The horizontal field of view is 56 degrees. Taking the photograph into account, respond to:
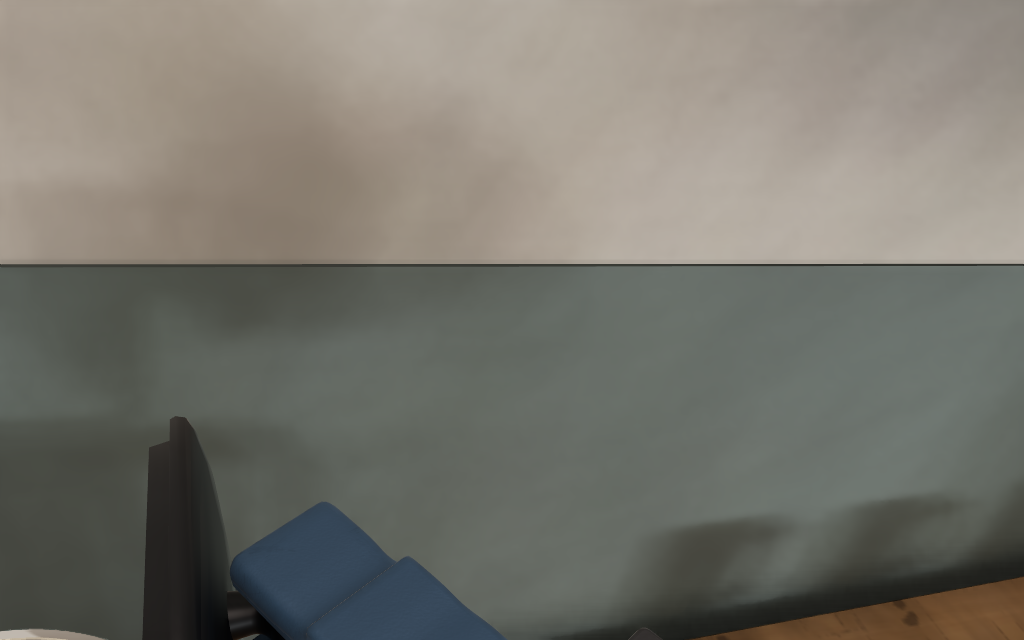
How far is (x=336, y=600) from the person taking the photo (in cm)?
21.3

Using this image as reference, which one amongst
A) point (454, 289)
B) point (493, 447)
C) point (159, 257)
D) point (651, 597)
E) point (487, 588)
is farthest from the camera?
point (651, 597)

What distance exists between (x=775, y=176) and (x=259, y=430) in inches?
10.08

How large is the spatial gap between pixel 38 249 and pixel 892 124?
1.186ft

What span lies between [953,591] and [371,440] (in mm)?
506

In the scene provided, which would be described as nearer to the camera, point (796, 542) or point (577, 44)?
point (577, 44)

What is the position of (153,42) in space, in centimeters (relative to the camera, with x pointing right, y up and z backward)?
(-11.5, 8.9, -31.0)

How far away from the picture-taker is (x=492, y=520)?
51.8 cm

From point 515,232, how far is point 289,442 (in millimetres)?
138

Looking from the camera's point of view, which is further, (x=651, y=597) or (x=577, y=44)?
(x=651, y=597)

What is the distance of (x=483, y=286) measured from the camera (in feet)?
1.366

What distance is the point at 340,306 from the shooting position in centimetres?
39.7

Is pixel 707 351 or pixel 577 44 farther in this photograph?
pixel 707 351

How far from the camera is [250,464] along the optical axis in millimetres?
433

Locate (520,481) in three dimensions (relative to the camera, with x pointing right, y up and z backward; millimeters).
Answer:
(4, -84, -506)

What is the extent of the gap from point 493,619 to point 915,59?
37.8 cm

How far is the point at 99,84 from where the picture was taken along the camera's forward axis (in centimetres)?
31.2

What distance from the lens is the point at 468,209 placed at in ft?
1.285

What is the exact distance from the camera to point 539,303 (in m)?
0.434

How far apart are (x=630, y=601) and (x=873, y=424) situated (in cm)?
18.7

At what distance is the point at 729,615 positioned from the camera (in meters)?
0.674

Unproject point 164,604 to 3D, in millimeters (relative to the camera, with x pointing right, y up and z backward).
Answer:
(-74, -60, -206)

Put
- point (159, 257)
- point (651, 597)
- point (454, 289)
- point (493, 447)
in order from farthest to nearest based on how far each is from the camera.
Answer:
point (651, 597)
point (493, 447)
point (454, 289)
point (159, 257)
